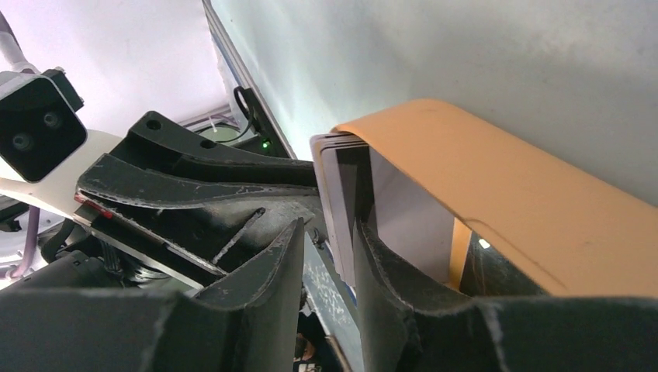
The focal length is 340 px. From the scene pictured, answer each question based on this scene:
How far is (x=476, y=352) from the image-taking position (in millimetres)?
33

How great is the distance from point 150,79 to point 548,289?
2.404 feet

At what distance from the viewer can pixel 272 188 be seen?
160 mm

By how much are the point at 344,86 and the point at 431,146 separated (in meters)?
0.120

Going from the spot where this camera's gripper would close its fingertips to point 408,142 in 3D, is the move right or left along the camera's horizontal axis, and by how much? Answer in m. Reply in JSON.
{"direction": "right", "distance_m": 0.025}

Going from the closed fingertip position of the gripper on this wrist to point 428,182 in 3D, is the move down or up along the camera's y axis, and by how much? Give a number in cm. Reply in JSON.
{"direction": "up", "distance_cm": 1.8}

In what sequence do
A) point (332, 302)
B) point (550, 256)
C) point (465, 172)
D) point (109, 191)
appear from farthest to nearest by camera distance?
1. point (332, 302)
2. point (109, 191)
3. point (465, 172)
4. point (550, 256)

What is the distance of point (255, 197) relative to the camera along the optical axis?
0.514 ft

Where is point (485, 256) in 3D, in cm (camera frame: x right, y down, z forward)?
(6.4, 2.9, 13.8)

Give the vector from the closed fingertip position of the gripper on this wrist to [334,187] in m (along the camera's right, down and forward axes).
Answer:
(0.002, -0.016, -0.012)

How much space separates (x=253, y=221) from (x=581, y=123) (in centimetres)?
13.7

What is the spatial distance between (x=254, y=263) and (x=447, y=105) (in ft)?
0.289

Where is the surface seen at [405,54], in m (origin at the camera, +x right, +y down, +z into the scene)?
(0.031, -0.056, 0.142)

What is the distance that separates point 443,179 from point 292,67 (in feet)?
0.747

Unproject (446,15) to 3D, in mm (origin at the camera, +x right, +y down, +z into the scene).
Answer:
(39, -58, 114)

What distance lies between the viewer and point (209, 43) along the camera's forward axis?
63.7 centimetres

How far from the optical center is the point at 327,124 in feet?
0.857

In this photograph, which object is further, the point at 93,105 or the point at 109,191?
the point at 93,105

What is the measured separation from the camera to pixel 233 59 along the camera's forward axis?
0.506m

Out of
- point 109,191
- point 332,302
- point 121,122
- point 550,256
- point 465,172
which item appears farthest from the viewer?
point 121,122

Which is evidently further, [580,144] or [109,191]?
[109,191]

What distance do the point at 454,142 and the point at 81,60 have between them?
0.666 meters

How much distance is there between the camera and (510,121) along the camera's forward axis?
0.107 meters

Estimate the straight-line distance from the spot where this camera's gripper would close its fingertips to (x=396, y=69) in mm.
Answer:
76

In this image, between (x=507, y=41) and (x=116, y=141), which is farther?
(x=116, y=141)

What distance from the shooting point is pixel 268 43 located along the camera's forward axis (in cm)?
31.6

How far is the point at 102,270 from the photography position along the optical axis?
0.217m
